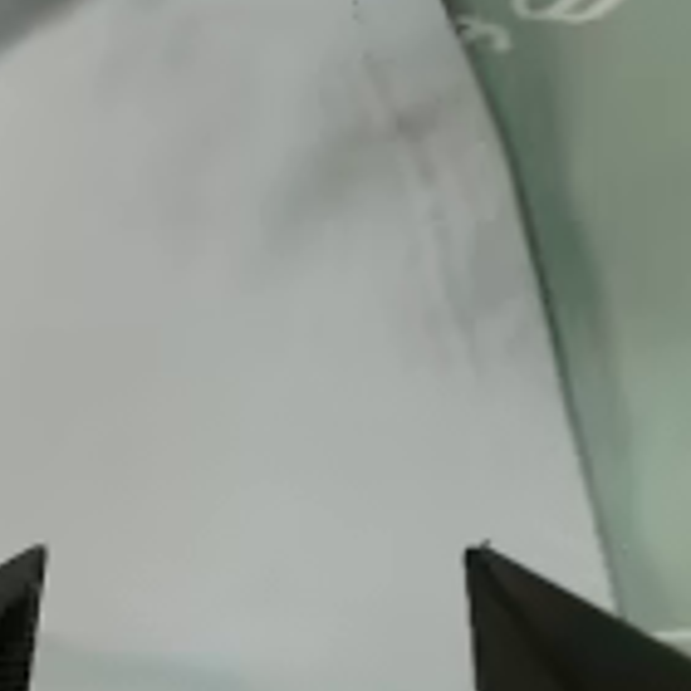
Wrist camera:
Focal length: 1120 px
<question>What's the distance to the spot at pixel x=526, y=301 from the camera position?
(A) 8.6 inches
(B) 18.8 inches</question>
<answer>(A) 8.6 inches</answer>
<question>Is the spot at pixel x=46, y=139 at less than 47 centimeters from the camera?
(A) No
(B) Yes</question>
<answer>(B) Yes</answer>
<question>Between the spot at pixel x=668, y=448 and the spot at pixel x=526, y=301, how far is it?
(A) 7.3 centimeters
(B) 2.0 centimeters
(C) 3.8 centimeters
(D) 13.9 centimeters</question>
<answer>(C) 3.8 centimeters</answer>
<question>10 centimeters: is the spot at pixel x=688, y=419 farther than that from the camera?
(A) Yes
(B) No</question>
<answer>(A) Yes</answer>
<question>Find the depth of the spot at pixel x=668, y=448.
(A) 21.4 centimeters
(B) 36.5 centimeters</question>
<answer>(A) 21.4 centimeters</answer>
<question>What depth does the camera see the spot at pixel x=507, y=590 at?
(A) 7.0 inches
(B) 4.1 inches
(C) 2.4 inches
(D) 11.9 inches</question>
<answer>(A) 7.0 inches</answer>
